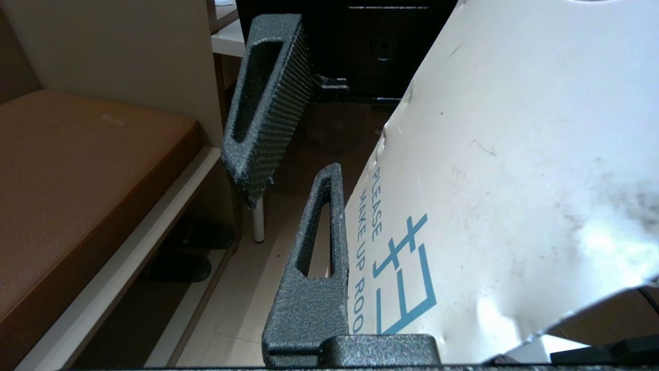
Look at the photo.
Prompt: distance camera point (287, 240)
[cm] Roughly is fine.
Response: 124 cm

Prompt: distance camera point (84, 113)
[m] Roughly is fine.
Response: 0.80 m

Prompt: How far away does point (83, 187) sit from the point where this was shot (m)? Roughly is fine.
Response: 0.62 m

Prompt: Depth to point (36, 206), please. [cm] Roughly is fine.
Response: 57 cm

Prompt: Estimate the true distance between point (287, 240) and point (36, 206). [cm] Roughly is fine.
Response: 77 cm

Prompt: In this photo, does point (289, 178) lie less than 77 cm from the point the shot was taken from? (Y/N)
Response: N

